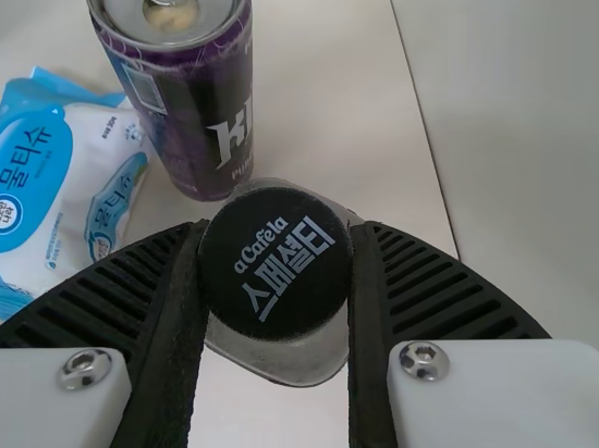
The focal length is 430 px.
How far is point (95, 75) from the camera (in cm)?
30.3
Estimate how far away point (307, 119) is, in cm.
31.2
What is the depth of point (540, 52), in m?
0.21
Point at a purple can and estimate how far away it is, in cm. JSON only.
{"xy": [170, 4], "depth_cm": 14.6}
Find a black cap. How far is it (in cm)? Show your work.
Location: (277, 251)
Edges: (275, 187), (275, 339)
Span in the image = 339 - 187 = 152 px
True span ~ 3.6 cm
Depth = focal length * true span / span in the image = 430 * 3.6 / 152 = 10.2 cm
